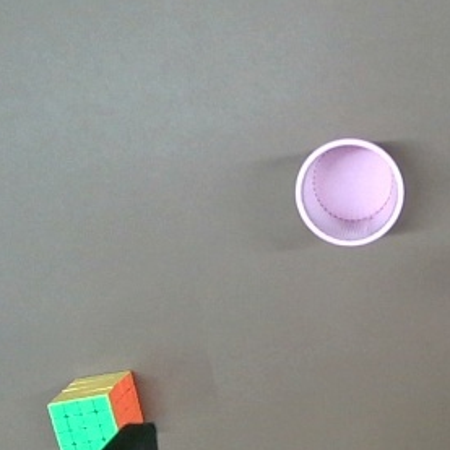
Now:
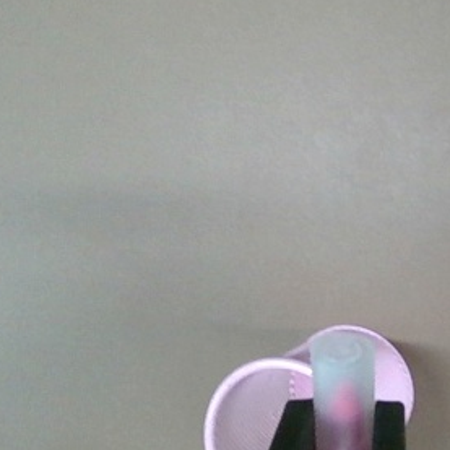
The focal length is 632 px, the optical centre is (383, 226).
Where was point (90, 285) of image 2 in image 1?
[148, 165]
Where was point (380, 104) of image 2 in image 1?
out of view
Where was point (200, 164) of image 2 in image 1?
[224, 58]
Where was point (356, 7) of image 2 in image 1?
out of view
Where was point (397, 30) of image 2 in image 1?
out of view
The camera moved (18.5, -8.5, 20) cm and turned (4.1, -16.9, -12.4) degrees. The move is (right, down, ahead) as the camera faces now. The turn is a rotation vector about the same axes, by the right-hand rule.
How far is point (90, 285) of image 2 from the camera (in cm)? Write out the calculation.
In image 1: (148, 165)
Lens distortion: small
With the camera's turn undone = (148, 165) rotated by (-4.1, 16.9, 12.4) degrees = (356, 186)
Parallax in x = 356 - 90 = 266 px
Pixels from centre = 356 - 383 = -27 px
Depth = (focal length × move right - pixels from centre × move ahead) / parallax = (632 × 18.5 - (-27) × 20) / 266 = (11692 - (-540)) / 266 = 12232 / 266 = 46.0 cm
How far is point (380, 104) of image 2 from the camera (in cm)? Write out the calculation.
In image 1: out of view, so can't triangulate
Depth by eye ≈ 38.3 cm
